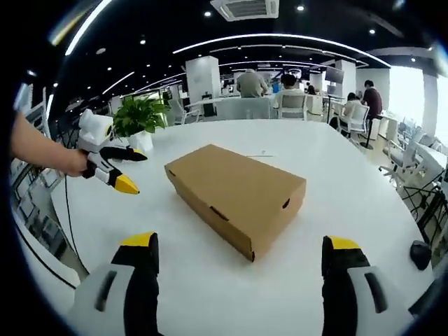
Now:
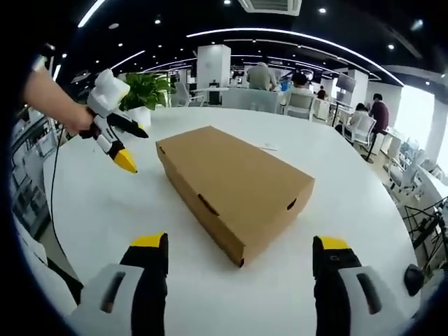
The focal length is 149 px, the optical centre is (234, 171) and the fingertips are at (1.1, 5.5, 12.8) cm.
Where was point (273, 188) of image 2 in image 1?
[270, 193]
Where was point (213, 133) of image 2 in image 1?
[214, 151]
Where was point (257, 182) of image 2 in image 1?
[257, 190]
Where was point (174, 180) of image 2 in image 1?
[186, 197]
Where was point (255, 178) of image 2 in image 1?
[254, 187]
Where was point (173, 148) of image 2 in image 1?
[181, 171]
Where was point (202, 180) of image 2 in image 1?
[212, 195]
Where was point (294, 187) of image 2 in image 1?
[288, 190]
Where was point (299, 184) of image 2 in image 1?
[292, 186]
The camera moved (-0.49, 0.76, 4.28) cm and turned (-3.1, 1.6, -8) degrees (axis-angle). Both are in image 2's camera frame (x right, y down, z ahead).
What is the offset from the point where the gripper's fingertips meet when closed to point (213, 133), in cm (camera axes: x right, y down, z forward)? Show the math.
Match in image 1: (214, 151)
Lens distortion: small
With the camera's turn undone = (214, 151) rotated by (3.1, -1.6, 8) degrees = (213, 140)
Shift in y = 140 − 133 = 7 px, too small to triangulate
Depth by eye ≈ 33.7 cm
Right of the camera ≈ -5.1 cm
Down from the camera ≈ -8.9 cm
From the fingertips = (right, down, depth) − fingertips = (-5.1, -8.9, 33.7) − (1.1, 5.5, 12.8) = (-6.2, -14.4, 20.9) cm
Would closing now pinch that exact spot? no
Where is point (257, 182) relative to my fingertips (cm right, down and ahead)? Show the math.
Match in image 1: (257, 190)
Lens distortion: small
With the camera's turn undone = (257, 190) rotated by (3.1, -1.6, 8) degrees = (250, 185)
Shift in x = 250 − 257 = -7 px, too small to triangulate
Depth by eye ≈ 19.5 cm
Right of the camera = (x − centre x) × depth / focal length = (257 − 234) × 19.5 / 149 = 3.0 cm
Down from the camera = (y − centre y) × depth / focal length = (182 − 171) × 19.5 / 149 = 1.4 cm
From the fingertips = (right, down, depth) − fingertips = (3.0, 1.4, 19.5) − (1.1, 5.5, 12.8) = (1.9, -4.1, 6.7) cm
Would closing now pinch that exact spot? no
